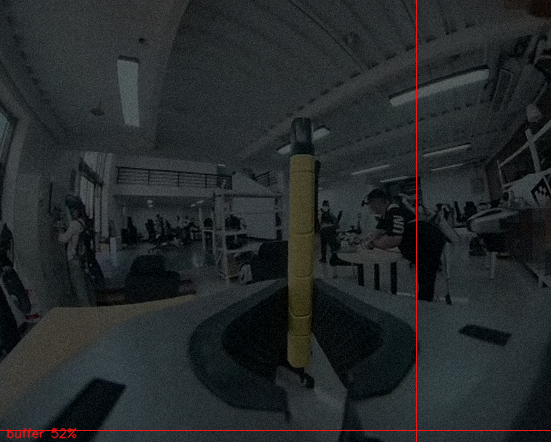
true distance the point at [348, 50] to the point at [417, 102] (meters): 1.68
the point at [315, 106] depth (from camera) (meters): 2.10
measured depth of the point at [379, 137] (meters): 3.10
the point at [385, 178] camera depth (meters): 4.48
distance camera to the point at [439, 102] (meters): 1.71
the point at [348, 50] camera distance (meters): 1.15
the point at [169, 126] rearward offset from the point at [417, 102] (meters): 0.68
